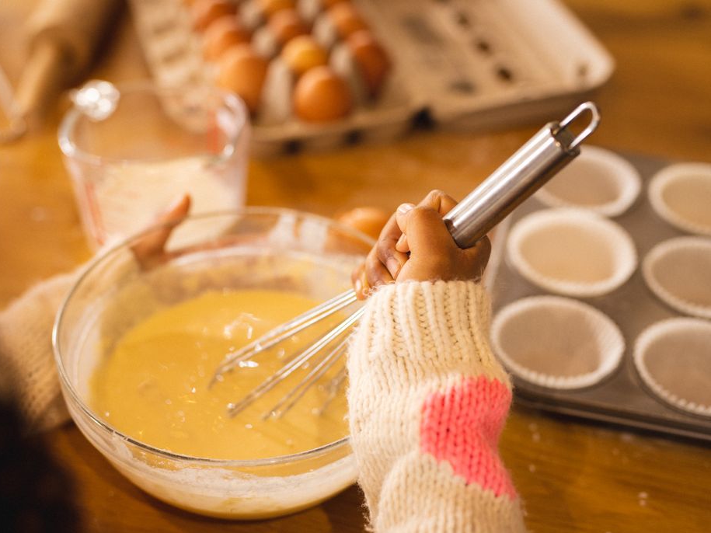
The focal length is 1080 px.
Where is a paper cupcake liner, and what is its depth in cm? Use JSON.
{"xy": [556, 342], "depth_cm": 69.7}
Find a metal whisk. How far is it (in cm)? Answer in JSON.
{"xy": [461, 232], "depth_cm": 49.2}
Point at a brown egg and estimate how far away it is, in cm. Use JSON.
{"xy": [242, 74], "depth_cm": 85.1}
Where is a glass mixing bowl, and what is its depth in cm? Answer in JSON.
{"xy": [186, 278], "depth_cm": 67.5}
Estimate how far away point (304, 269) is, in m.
0.670
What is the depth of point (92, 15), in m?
0.952
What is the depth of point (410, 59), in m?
0.936
